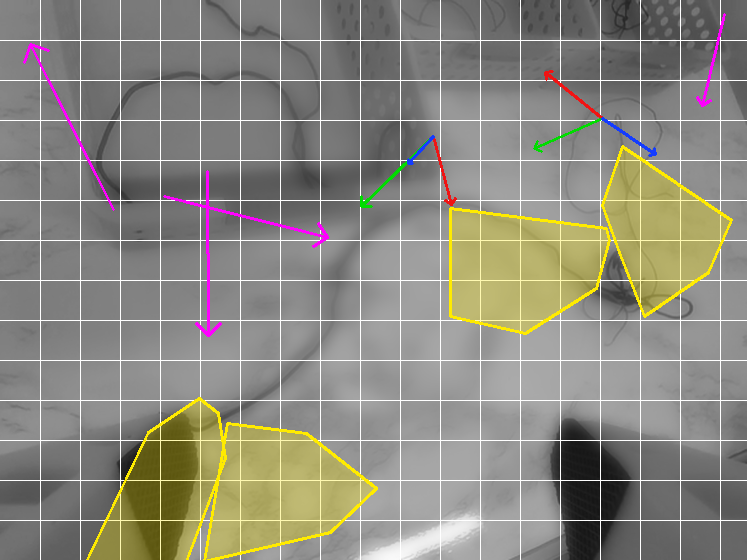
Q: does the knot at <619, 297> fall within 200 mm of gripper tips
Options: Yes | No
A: No
